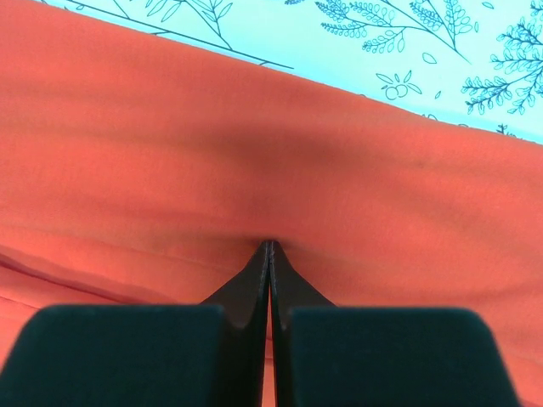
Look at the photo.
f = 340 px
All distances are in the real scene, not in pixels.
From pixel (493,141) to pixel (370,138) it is 49 millimeters.
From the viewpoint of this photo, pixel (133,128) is 140 millimeters away.
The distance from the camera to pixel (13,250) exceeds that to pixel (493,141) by 25 millimeters.
